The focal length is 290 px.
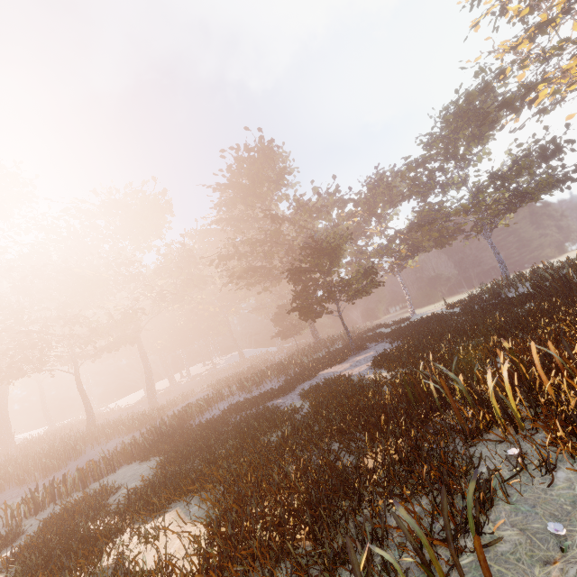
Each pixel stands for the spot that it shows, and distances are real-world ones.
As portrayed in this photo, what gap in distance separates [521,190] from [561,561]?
97.7ft

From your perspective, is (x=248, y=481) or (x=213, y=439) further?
(x=213, y=439)

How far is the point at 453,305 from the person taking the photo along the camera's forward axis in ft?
78.2

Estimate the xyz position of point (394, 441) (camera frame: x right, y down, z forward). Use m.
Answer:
(2.18, 3.15, 5.95)

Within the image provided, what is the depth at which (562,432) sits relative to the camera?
3.89m

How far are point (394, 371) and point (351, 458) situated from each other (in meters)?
5.81

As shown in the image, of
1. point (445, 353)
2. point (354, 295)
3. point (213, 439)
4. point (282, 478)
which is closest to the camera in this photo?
point (282, 478)

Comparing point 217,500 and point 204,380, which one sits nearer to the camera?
point 217,500

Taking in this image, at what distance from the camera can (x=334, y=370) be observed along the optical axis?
17.6m

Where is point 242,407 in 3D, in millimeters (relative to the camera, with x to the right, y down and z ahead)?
(-2658, 6839, 16516)

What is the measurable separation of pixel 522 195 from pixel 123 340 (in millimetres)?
48587

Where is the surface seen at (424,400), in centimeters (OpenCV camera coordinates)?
(318, 263, 676)

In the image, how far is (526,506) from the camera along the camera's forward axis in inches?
135

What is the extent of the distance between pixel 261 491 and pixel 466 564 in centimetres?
440

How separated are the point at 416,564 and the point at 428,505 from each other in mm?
1013

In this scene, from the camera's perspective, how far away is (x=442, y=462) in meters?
4.31

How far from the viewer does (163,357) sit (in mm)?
70938

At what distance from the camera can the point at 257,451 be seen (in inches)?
351

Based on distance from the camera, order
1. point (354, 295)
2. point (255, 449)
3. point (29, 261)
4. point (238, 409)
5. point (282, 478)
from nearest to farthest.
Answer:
point (282, 478) < point (255, 449) < point (238, 409) < point (354, 295) < point (29, 261)

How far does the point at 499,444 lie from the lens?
4738mm

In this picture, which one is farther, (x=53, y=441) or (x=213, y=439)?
(x=53, y=441)

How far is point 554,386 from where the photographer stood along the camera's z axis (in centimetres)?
527

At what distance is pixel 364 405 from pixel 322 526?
4.35m
